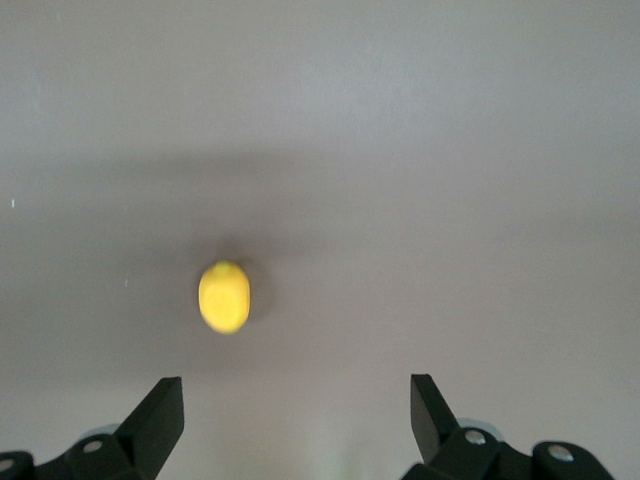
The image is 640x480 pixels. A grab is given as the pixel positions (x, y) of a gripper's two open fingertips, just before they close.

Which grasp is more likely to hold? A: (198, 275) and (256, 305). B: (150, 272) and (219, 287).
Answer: A

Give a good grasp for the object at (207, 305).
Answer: [[195, 294], [258, 292]]

